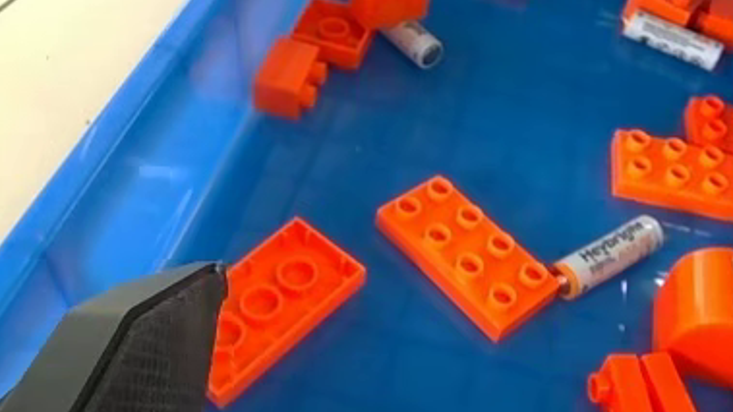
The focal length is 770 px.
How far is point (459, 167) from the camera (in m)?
0.291
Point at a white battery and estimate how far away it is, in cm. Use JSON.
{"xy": [604, 258], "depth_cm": 25.8}
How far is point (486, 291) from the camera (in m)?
0.245
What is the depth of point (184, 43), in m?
0.233
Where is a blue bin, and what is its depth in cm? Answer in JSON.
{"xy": [178, 175], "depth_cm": 24.1}
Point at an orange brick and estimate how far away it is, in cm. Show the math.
Position in the image: (484, 271)
Edges: (406, 193), (531, 315)
Size in the image = √((531 - 406)² + (315 - 193)²) = 175 px
Physical size ≈ 5.9 cm
Depth = focal length × physical size / size in the image = 770 × 5.9 / 175 = 26.0 cm
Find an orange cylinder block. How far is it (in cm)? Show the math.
Position in the image: (708, 329)
Edges: (710, 248), (710, 382)
Size in the image = 382 - 248 = 134 px
Physical size ≈ 4.2 cm
Depth = focal length × physical size / size in the image = 770 × 4.2 / 134 = 24.1 cm
